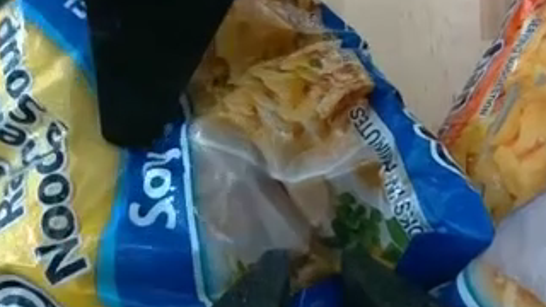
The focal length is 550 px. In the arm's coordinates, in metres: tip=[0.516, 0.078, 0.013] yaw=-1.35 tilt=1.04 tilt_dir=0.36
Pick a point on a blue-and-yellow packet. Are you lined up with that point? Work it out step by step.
Blue-and-yellow packet: at (142, 222)
Spot straight below the gripper: (317, 273)
Error right in the image ≈ -0.026 m
Error up in the image ≈ 0.001 m
Image right, in the arm's axes = (cos(yaw), sin(yaw)) = (cos(-1.35), sin(-1.35)) = (0.219, -0.976)
Image up, in the arm's axes = (-sin(yaw), cos(yaw)) = (0.976, 0.219)
Move = error right × image right + error up × image up = -0.026 × (0.219, -0.976) + 0.001 × (0.976, 0.219) = (-0.005, 0.026) m
Target = tip + move = (0.516, 0.078) + (-0.005, 0.026) = (0.511, 0.104) m
Length of the move = √((-0.005)² + 0.026²) = 0.026 m
Lined up (within 0.02 m)? 0.026 ≥ 0.02, so no
